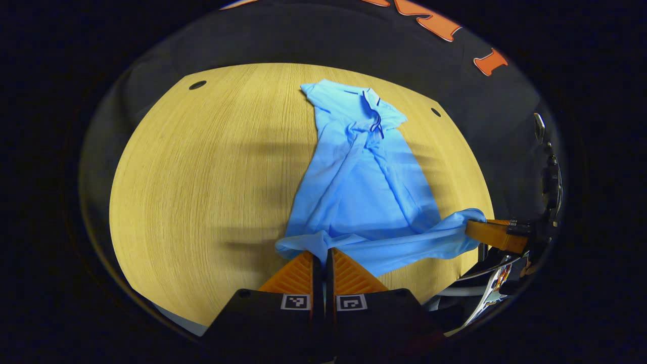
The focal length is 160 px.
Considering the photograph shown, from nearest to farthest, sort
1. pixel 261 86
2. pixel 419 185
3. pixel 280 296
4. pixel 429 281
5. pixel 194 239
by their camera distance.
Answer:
pixel 280 296 → pixel 194 239 → pixel 429 281 → pixel 419 185 → pixel 261 86

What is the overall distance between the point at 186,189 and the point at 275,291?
0.633ft

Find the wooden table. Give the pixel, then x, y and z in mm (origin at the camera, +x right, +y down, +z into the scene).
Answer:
(202,177), at (-166, -14, 175)

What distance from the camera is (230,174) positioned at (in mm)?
186

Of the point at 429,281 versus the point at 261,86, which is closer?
the point at 429,281

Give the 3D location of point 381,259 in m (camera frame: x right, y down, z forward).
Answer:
(0.068, 0.097, 0.162)

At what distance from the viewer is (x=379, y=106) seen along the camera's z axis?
1.020ft

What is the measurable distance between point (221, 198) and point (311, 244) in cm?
12.9

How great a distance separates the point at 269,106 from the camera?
0.26 metres

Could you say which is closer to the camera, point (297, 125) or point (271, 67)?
point (297, 125)

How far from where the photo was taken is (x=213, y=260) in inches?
5.38

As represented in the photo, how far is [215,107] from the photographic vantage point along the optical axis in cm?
24.1

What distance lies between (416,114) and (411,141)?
0.19 m

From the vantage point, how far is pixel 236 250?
14.9 centimetres

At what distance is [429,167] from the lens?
0.28m

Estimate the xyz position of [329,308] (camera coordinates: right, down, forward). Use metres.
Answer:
(0.003, 0.073, 0.062)

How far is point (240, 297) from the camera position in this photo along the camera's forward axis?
58 mm

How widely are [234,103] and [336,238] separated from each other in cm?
33.3
